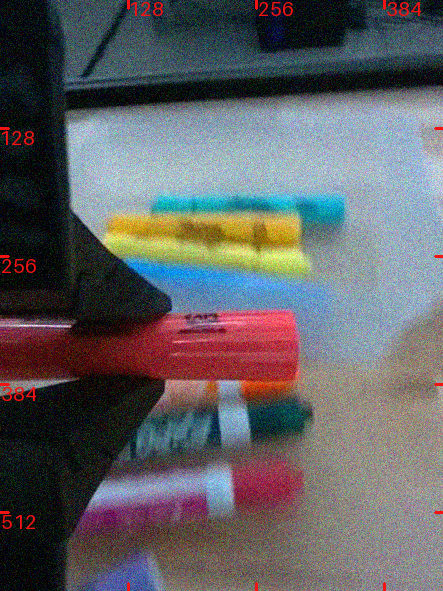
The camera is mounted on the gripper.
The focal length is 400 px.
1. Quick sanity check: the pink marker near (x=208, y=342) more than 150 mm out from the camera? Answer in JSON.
{"answer": false}
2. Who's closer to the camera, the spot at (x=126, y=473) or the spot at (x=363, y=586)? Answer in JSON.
{"answer": "spot at (x=363, y=586)"}
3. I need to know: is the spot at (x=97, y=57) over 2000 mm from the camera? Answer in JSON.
{"answer": true}
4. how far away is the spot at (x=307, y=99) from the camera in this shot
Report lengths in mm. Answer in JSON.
{"answer_mm": 362}
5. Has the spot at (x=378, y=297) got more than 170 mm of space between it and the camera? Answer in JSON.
{"answer": true}
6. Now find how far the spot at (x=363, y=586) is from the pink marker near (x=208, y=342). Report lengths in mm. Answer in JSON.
{"answer_mm": 121}
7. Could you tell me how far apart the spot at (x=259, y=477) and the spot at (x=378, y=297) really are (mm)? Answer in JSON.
{"answer_mm": 122}
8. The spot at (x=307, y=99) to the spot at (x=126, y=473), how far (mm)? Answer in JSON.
{"answer_mm": 337}
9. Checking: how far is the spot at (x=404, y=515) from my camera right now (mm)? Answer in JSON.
{"answer_mm": 156}
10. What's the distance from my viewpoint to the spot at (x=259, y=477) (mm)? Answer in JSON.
{"answer_mm": 157}
